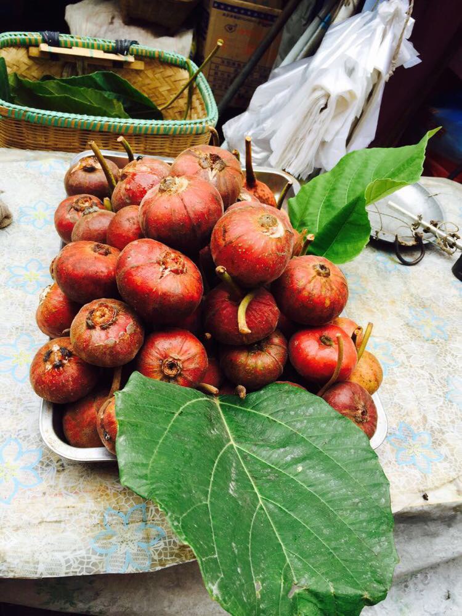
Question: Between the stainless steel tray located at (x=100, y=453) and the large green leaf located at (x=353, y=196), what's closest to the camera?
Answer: stainless steel tray

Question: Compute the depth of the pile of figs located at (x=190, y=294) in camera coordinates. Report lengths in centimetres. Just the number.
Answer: 38

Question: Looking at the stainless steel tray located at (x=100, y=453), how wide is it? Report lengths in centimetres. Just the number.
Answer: 26

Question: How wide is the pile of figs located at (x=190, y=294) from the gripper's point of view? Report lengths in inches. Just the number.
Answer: 9

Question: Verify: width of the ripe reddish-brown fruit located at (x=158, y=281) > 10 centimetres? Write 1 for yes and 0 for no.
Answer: 0

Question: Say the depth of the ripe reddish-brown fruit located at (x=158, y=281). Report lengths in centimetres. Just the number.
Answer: 37

